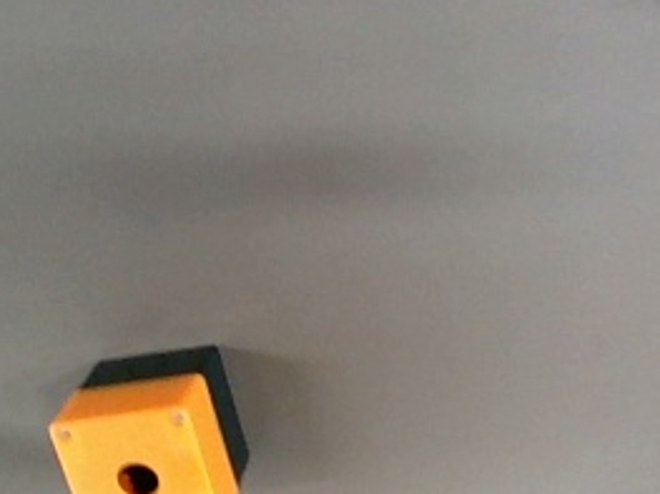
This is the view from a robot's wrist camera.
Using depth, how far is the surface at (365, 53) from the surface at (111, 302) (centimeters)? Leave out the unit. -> 19.8
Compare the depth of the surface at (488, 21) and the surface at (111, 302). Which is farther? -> surface at (111, 302)
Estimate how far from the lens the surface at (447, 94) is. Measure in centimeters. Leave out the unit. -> 47.8
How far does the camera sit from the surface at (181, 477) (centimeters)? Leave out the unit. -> 51.7
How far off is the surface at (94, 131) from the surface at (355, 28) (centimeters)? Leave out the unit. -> 14.5
